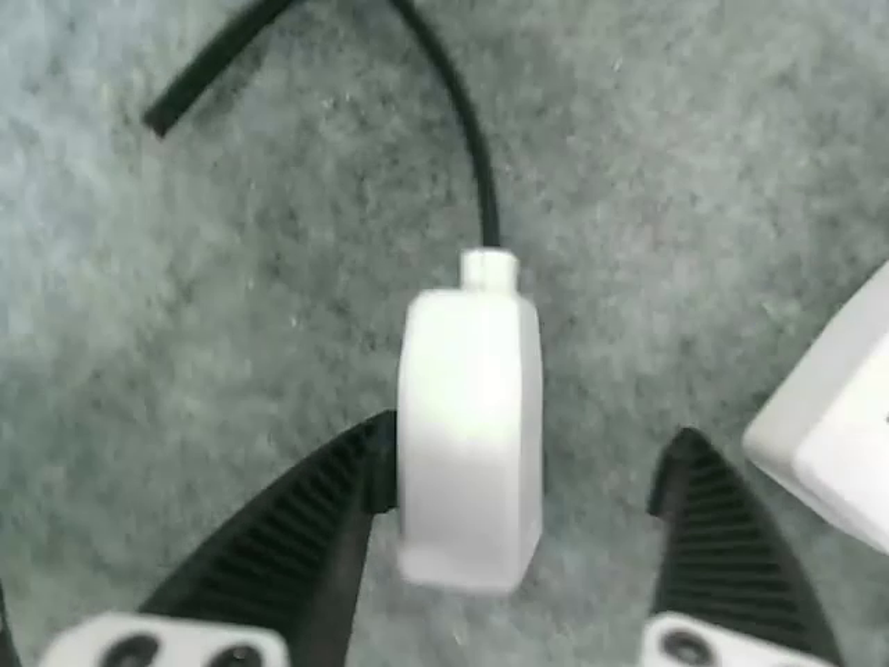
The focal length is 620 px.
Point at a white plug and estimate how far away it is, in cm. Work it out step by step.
Pixel: (470, 374)
Edge pixels: (467, 252), (471, 591)
Span in pixels = sqrt((471 - 467)^2 + (591 - 252)^2) = 339 px
Real span ≈ 6.2 cm
Distance from the camera = focal length * real span / span in pixels = 620 * 6.2 / 339 = 11.3 cm
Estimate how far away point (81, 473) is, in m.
0.137
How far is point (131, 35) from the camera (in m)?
0.123
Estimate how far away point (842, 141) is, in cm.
11.7
